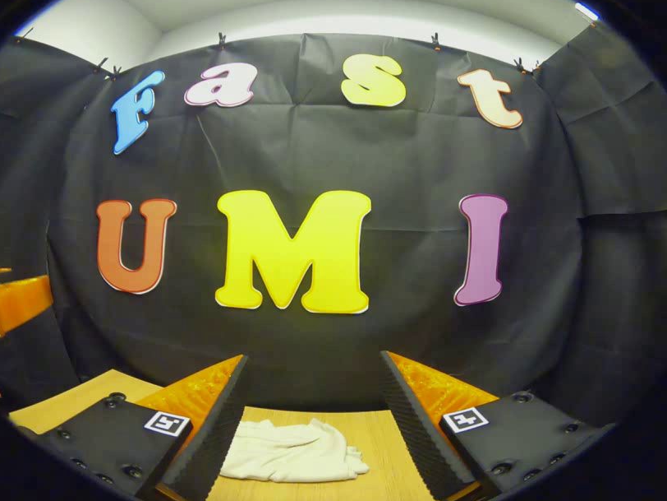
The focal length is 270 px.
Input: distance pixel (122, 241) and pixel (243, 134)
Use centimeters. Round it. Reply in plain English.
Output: ~48 centimetres
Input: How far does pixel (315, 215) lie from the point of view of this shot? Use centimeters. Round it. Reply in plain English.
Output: Estimated at 58 centimetres.
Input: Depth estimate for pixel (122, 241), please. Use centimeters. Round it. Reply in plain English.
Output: 56 centimetres, roughly.
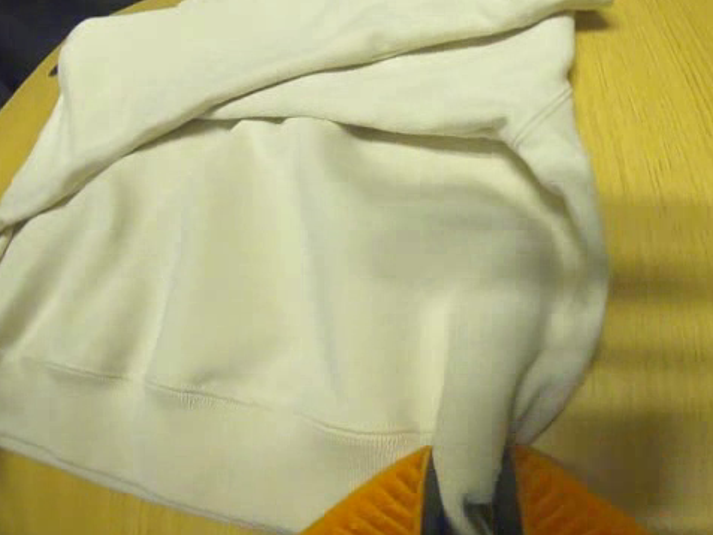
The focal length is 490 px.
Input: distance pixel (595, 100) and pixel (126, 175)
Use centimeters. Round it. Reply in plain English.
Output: ~26 centimetres
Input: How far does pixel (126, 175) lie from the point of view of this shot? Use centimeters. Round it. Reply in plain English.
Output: Estimated at 26 centimetres.
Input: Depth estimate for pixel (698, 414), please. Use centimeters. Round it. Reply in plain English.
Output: 12 centimetres, roughly.
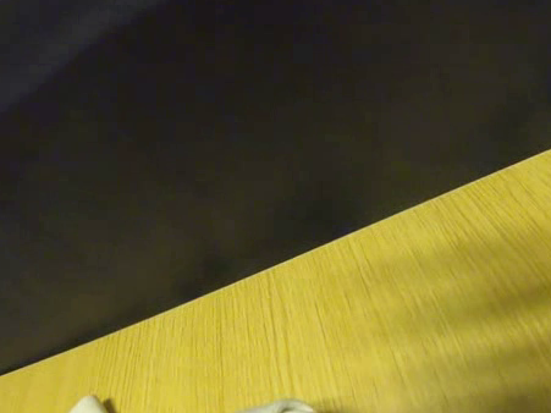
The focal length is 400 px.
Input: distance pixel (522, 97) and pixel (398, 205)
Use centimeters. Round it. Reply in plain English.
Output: ~12 centimetres
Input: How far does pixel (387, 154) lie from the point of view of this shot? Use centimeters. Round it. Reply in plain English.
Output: Estimated at 22 centimetres.
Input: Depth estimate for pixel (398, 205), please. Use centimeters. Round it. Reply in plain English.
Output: 25 centimetres, roughly.
